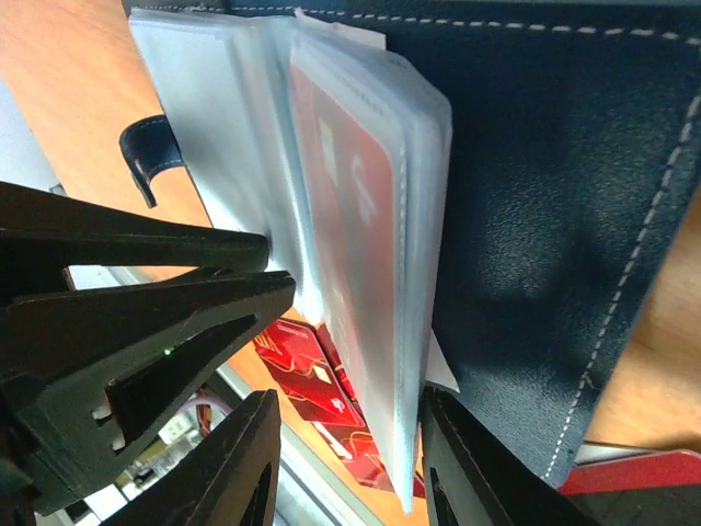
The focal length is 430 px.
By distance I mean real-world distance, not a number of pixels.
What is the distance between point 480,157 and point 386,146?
0.82 inches

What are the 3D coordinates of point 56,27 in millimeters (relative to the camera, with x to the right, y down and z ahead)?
(-146, -116, 213)

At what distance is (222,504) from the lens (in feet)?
0.199

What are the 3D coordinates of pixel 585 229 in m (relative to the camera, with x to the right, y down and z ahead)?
(0.039, -0.005, 0.071)

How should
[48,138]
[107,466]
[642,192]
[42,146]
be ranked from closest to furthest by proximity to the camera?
[642,192] < [107,466] < [48,138] < [42,146]

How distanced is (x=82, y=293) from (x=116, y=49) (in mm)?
127

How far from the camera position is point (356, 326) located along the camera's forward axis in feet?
0.382

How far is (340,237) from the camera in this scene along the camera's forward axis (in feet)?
0.343

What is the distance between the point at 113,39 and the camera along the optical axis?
0.561ft

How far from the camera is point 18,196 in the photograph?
106 mm

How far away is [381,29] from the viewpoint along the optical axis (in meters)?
0.077

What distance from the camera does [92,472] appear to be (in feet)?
0.361

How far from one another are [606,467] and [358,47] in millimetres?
104

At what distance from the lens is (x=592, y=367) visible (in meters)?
0.083

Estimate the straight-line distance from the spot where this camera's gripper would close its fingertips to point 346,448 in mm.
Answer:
156

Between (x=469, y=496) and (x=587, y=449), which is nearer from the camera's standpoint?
(x=469, y=496)

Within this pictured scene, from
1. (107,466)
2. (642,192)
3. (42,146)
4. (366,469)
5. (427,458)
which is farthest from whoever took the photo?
(42,146)

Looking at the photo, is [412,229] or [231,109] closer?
[412,229]

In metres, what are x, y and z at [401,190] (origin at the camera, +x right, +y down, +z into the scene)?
(0.009, -0.011, 0.068)

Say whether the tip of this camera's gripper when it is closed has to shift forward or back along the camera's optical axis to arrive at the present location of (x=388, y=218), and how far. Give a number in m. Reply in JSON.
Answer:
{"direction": "back", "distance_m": 0.021}

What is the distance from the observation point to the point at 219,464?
63mm

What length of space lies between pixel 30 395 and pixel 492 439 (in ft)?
0.269

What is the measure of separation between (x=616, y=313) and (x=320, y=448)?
0.246 metres

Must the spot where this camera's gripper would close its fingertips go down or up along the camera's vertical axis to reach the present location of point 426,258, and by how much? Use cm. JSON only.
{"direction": "up", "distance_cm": 3.4}

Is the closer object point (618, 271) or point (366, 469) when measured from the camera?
point (618, 271)

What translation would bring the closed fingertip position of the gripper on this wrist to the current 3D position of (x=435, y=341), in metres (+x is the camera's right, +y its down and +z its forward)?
(0.023, -0.012, 0.020)

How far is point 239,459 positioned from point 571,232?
66 millimetres
